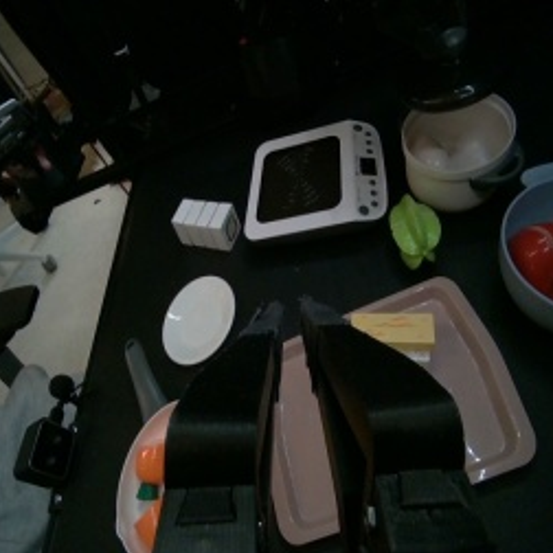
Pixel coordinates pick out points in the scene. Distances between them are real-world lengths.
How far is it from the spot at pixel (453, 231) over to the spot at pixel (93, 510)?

About 18.8 inches

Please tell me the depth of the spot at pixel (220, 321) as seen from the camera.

About 17.8 inches

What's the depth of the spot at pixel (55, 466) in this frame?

About 15.5 inches

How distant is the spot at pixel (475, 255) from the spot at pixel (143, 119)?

About 30.4 inches

